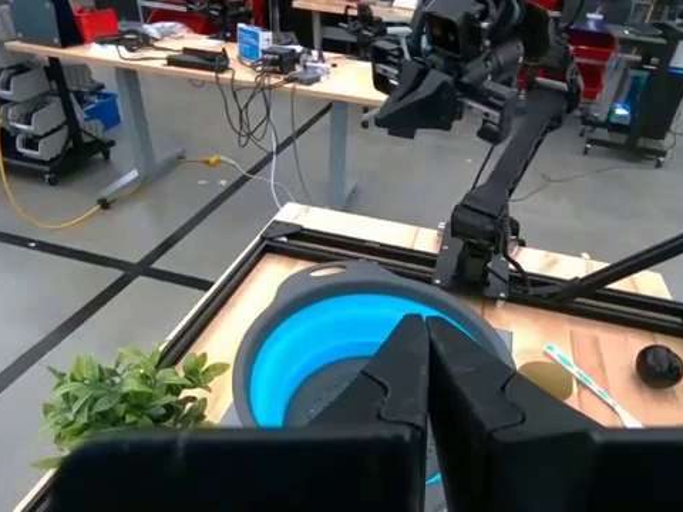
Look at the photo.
the depth at pixel [214, 175]? In m, please. Leave out the unit.

3.02

Which one is more in the foreground, pixel [347, 255] or pixel [194, 403]?

pixel [194, 403]

Need depth of pixel [315, 90] from the camera. In m, please. Leave out the unit.

1.97

Tell me the distance from the camera to pixel [195, 177]. In m, please. Leave out the unit.

2.99

Checking: how far is pixel [0, 107] from my camera right now? In m, please. Leave out the unit.

2.67

Quick one: depth of pixel [633, 201]? In m, please. Leave out the unit.

2.91

What's the 3D distance pixel [633, 201] to pixel [315, 90]? In m, please. Leave out the unit.

2.30

